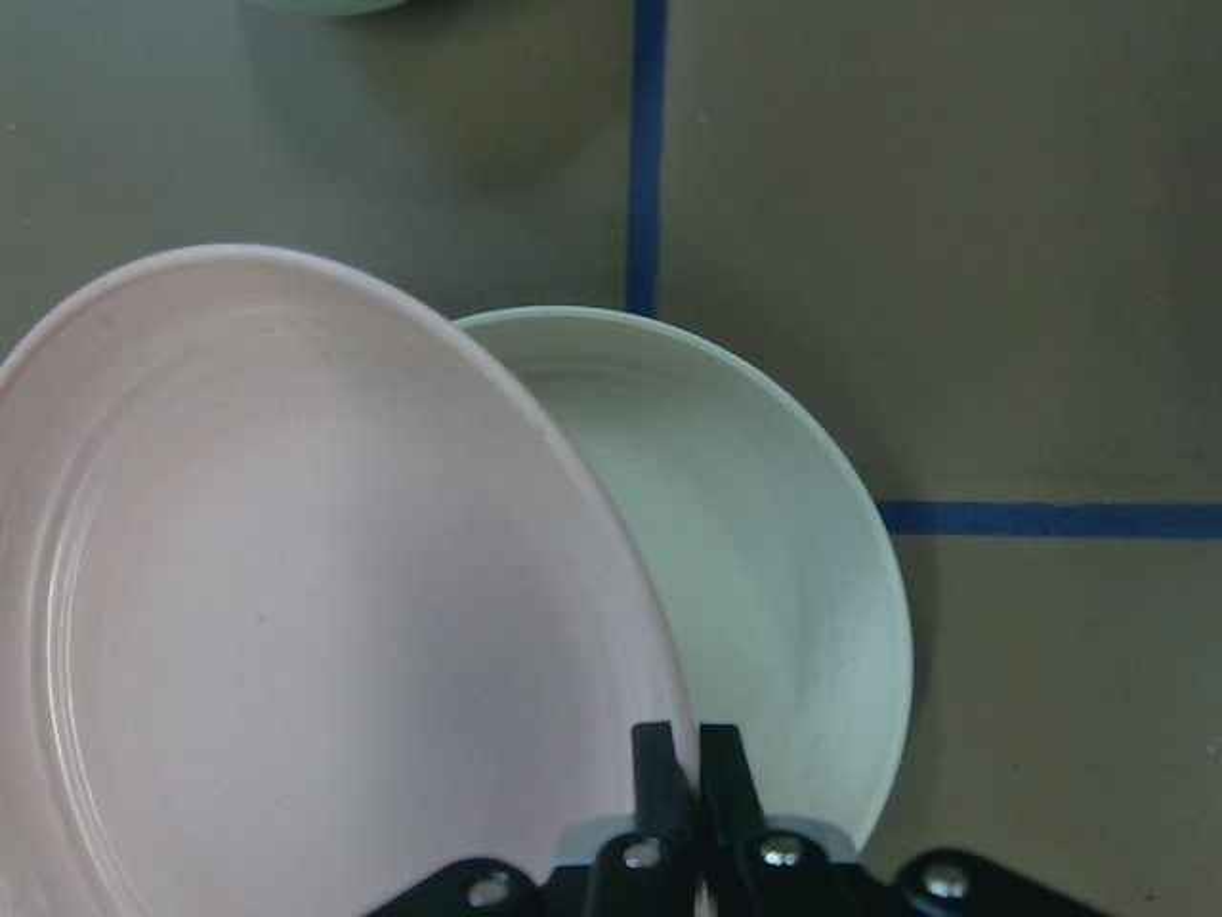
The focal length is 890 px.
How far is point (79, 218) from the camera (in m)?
0.29
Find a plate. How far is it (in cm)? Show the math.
Location: (757, 530)
Edge pixels: (604, 310), (891, 784)
Size in the image = √((891 − 604)² + (784 − 310)²) = 554 px
True size ≈ 14.9 cm
Distance = focal length × true size ÷ size in the image = 890 × 14.9 ÷ 554 = 23.9 cm
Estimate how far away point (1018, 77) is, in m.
0.25
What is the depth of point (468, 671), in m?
0.18
